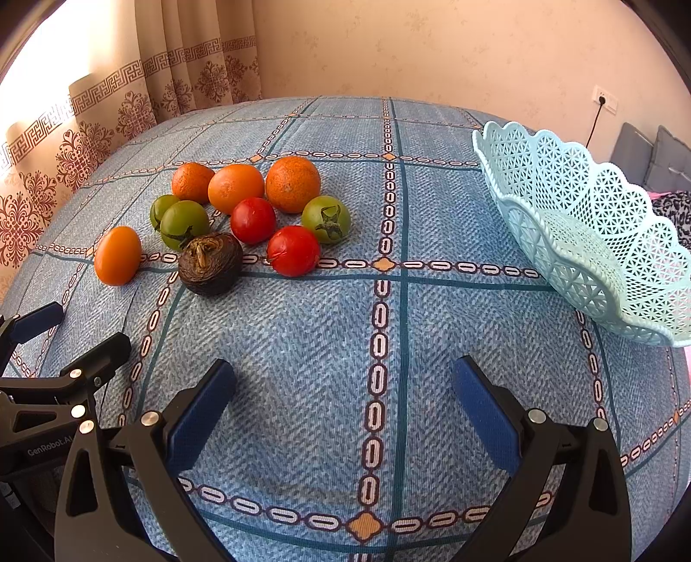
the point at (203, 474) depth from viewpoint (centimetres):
8.2
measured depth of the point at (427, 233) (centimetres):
16.4
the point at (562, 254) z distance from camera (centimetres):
7.6
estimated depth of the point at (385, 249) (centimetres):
15.7
